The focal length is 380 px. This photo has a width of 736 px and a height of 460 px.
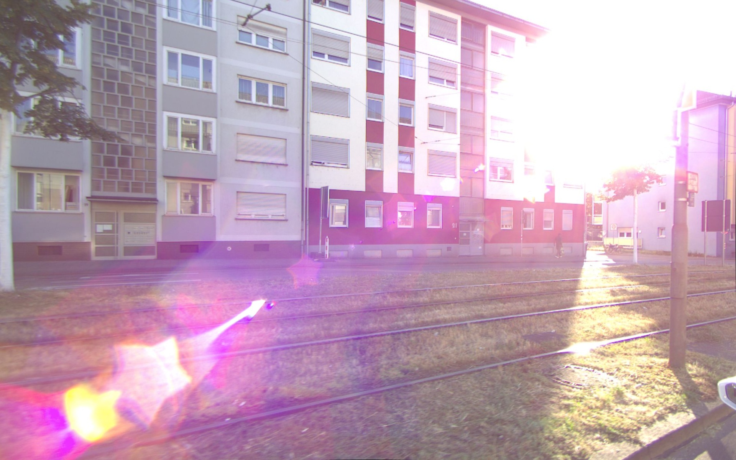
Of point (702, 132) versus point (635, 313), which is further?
point (702, 132)

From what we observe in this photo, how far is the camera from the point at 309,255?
64.8ft

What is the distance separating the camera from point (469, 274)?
1133 cm

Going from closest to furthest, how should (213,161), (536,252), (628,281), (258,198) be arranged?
(628,281) → (213,161) → (258,198) → (536,252)

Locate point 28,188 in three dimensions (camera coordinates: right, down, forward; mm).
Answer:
(-14226, -1787, 15663)

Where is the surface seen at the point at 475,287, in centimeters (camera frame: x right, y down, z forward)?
(250, 126, 903)

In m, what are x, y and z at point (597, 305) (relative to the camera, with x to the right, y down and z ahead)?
(4.15, 1.27, 6.89)

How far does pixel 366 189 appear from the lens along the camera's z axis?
21775 millimetres

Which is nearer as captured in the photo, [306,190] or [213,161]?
[213,161]

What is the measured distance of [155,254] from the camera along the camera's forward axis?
16.9 m

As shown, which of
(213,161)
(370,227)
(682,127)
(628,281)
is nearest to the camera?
(682,127)

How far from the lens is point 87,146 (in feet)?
51.3

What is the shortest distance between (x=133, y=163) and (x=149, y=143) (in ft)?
7.07

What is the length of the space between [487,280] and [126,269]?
41.1 ft

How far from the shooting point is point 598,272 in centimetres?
1214

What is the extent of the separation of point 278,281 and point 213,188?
1063 cm

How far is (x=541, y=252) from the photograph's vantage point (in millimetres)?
27677

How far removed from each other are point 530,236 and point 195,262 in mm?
22679

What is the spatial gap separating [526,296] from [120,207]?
650 inches

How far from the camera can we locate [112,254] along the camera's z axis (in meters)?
16.1

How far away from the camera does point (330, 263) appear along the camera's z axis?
16981 millimetres

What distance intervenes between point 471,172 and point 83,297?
23941 millimetres

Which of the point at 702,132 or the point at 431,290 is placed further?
the point at 702,132
